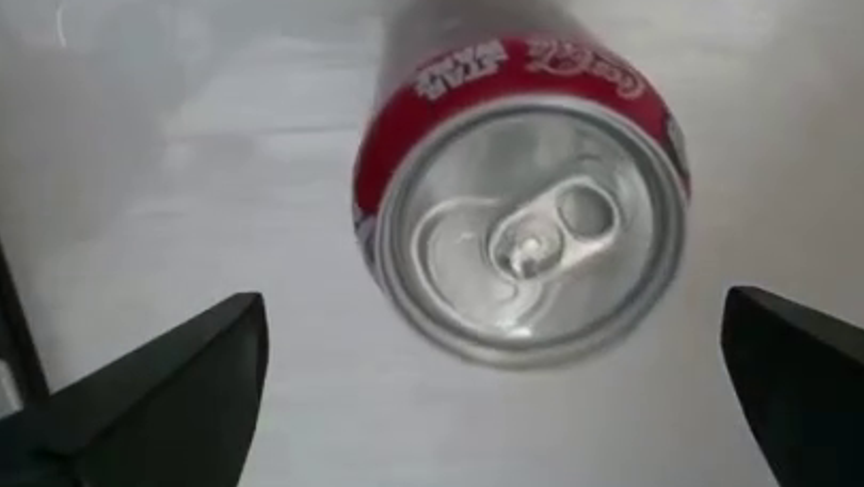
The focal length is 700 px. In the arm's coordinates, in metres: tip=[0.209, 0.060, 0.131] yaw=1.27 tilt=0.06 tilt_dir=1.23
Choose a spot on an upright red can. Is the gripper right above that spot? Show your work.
Upright red can: at (523, 227)
Where the gripper would land: (475, 269)
Error right in the picture: about 0.009 m
Error up in the picture: about 0.009 m
Picture right, in the arm's axes = (cos(yaw), sin(yaw)) = (cos(1.27), sin(1.27)) = (0.296, 0.955)
Picture up, in the arm's axes = (-sin(yaw), cos(yaw)) = (-0.955, 0.296)
Move = error right * picture right + error up * picture up = 0.009 * (0.296, 0.955) + 0.009 * (-0.955, 0.296) = (-0.006, 0.011) m
Goal = tip + move = (0.209, 0.060) + (-0.006, 0.011) = (0.203, 0.071) m
Distance to move = sqrt((-0.006)^2 + 0.011^2) = 0.013 m
Lined up (within 0.02 m)? 0.013 < 0.02, so yes
